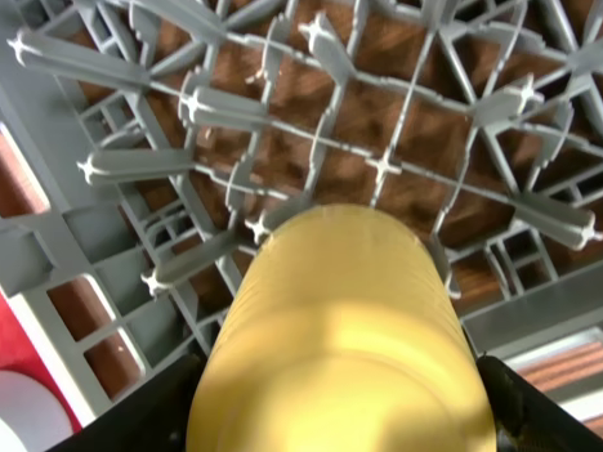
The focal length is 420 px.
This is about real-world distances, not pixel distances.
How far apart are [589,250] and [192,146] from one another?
0.749 feet

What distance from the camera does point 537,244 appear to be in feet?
0.697

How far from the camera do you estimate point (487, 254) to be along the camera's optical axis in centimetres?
22.0

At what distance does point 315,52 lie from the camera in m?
0.154

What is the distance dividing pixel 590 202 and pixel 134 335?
0.821 feet

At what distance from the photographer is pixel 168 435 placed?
80mm

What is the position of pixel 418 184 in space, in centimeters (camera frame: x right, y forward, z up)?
(6.6, 23.1, 2.3)

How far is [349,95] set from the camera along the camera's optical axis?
0.760ft

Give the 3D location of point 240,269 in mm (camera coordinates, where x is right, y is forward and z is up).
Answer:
(-37, 264, -27)

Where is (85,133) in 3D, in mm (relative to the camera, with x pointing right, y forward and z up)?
(-126, 257, 55)

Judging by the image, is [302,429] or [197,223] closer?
[302,429]

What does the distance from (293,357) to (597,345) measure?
0.781 ft

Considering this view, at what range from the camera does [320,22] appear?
14.3 centimetres

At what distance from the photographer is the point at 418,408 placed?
0.072 m

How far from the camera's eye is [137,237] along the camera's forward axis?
0.267m

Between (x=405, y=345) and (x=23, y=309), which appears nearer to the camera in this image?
(x=405, y=345)

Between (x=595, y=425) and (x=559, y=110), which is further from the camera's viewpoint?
(x=595, y=425)

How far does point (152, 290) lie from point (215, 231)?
8.4 cm

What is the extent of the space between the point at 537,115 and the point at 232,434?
0.673 ft

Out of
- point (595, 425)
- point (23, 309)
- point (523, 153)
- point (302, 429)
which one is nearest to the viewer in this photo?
point (302, 429)

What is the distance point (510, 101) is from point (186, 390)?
0.133 m

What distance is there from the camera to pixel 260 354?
78 mm

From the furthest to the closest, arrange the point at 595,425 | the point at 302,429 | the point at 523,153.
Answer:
the point at 595,425 → the point at 523,153 → the point at 302,429
